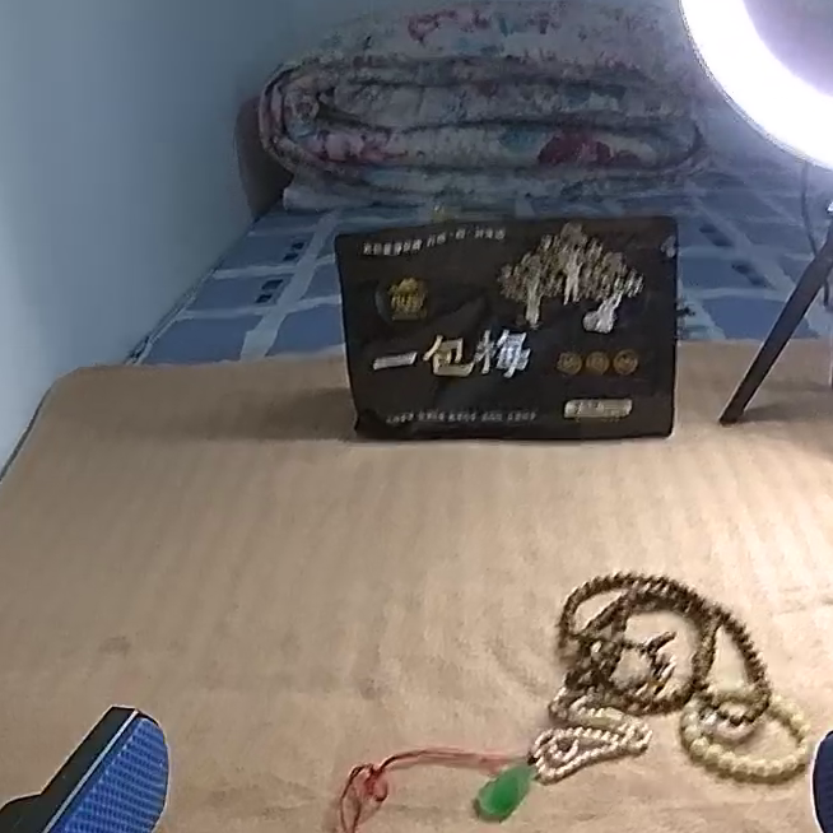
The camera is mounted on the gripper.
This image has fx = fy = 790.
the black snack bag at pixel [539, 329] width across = 15.5 centimetres
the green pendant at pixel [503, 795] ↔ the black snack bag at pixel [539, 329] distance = 33.1 centimetres
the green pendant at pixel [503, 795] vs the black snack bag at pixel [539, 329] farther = the black snack bag
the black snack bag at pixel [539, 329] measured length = 23.4 centimetres
